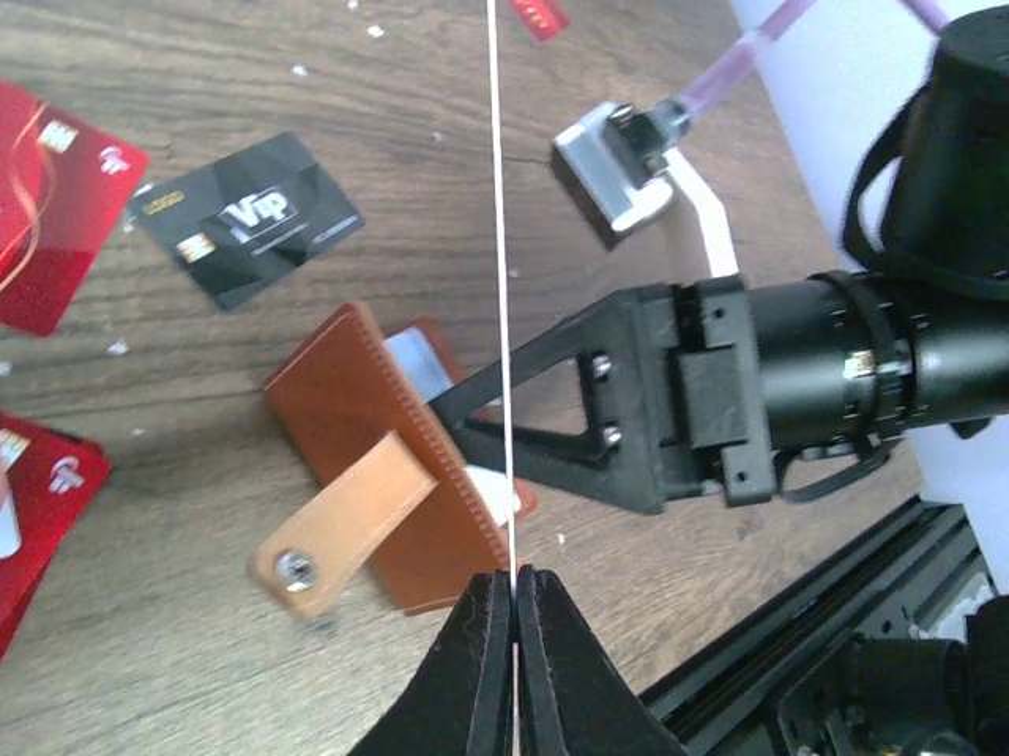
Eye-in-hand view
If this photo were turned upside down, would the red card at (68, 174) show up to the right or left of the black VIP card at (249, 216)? right
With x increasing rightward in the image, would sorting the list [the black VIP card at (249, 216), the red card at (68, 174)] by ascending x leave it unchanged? no
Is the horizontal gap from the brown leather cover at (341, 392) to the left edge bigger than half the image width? no
